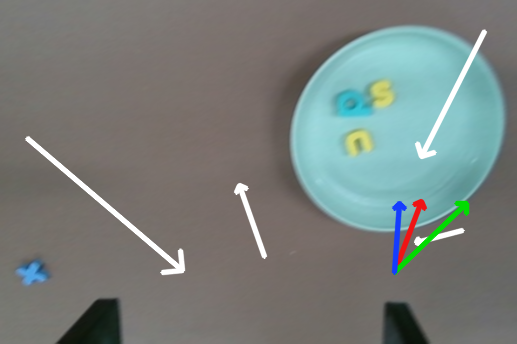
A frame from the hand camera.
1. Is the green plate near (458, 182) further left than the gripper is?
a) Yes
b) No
b) No
